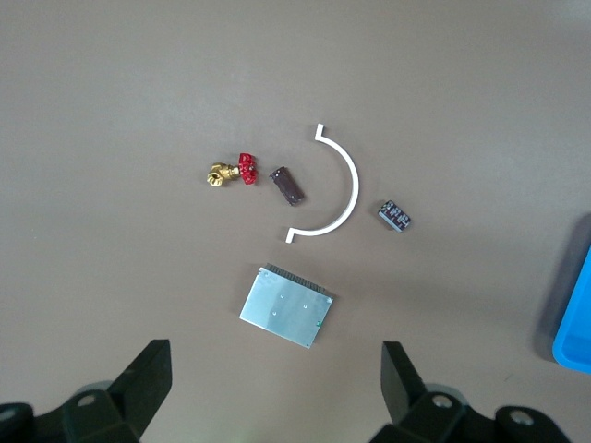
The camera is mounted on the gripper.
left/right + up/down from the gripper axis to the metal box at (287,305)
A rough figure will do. Left by 0.01 metres and down by 0.11 metres.
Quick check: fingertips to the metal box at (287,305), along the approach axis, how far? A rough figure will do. 0.42 metres.
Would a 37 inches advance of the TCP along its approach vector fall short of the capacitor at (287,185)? no
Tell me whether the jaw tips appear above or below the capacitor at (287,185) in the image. Below.
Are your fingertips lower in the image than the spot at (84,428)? No.
